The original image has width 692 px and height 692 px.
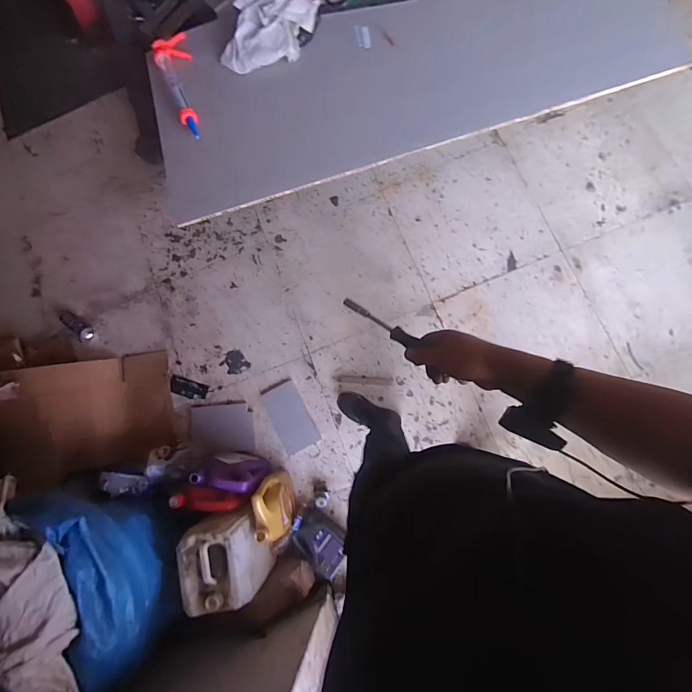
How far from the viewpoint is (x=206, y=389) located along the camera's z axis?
4.931 ft

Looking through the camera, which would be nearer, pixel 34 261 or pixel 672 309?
pixel 672 309

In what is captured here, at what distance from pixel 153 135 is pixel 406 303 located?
52.99 inches

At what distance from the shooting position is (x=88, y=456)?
1.36 metres

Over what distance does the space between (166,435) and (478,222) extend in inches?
62.53

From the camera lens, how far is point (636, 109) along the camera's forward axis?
1.42 meters

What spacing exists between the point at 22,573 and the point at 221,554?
1.537 ft

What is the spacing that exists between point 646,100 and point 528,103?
0.45 m

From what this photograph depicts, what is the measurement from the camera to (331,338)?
1.49m

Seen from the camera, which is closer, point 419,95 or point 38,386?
point 38,386

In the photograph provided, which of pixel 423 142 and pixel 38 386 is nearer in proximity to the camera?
pixel 38 386

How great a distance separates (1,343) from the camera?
1.47 m

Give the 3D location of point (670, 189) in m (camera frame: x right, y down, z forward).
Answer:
(1.278, -0.615, 1.384)

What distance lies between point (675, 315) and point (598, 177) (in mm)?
620

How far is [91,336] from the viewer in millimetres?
1563

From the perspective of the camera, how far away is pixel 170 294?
61.47 inches

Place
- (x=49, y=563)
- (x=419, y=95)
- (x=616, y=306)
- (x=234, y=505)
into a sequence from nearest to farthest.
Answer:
(x=49, y=563), (x=234, y=505), (x=616, y=306), (x=419, y=95)

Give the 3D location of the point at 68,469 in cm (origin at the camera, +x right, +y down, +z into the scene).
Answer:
(-105.1, 46.7, 133.1)

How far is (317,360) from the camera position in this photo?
1.48m

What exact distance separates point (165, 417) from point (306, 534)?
0.75 meters

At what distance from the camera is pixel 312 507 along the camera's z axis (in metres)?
1.36

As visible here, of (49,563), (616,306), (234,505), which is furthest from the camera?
(616,306)

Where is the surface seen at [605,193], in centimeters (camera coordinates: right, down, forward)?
(105.5, -62.3, 143.1)
